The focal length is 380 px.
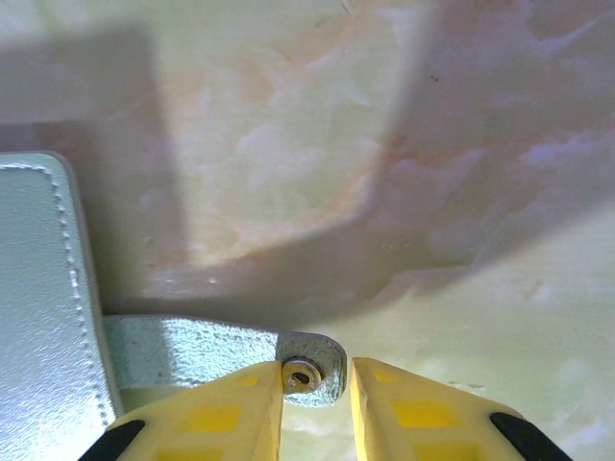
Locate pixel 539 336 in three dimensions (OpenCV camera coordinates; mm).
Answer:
(63, 29, 102)

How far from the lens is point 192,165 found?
0.089m

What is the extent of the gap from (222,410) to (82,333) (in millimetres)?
44

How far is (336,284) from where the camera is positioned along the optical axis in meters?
0.097

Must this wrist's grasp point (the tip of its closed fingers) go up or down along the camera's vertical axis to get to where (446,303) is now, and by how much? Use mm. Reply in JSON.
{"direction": "up", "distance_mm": 17}

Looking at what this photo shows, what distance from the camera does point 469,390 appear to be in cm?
10.7

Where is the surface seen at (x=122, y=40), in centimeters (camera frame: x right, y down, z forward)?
(-4.1, -4.2, 8.1)

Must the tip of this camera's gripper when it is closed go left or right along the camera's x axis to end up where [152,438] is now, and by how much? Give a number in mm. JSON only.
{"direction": "left", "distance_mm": 27}

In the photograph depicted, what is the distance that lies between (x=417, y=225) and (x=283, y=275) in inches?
1.41

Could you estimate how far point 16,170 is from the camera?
82 mm

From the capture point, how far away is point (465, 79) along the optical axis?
0.083m

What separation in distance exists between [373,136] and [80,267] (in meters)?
0.074

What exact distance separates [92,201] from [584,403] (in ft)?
0.481

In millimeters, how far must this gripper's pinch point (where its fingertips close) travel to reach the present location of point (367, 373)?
17

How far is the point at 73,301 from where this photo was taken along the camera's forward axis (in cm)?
8.8

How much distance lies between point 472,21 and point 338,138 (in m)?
0.037

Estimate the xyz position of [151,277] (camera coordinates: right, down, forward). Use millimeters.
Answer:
(-41, 12, 97)

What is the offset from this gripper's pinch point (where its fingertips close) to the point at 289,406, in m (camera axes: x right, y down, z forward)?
(-0.008, 0.015, 0.015)

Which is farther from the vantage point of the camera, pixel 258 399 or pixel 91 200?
pixel 91 200

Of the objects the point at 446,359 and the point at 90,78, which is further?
the point at 446,359

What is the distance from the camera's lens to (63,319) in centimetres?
8.8

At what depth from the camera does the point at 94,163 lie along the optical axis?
8.9cm

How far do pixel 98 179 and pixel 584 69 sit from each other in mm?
114

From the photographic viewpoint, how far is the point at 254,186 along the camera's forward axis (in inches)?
3.54
